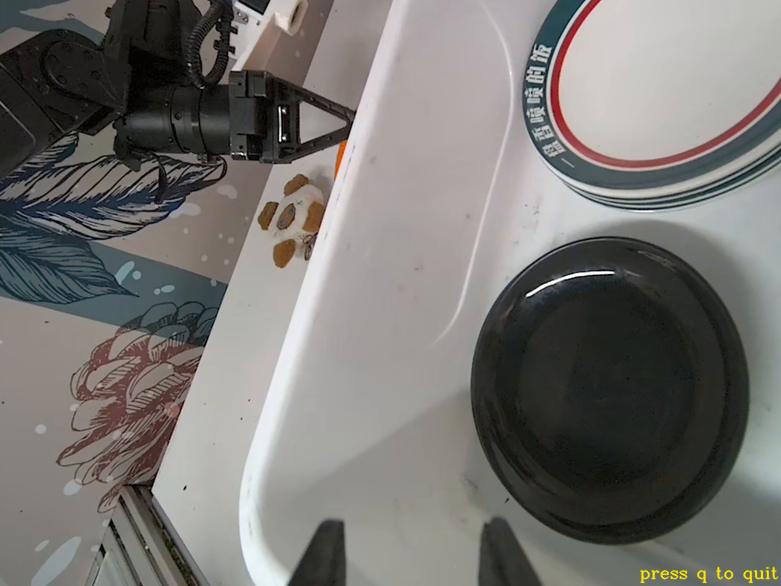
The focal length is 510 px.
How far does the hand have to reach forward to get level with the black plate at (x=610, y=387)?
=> about 15.8 cm
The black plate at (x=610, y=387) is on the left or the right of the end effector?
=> right
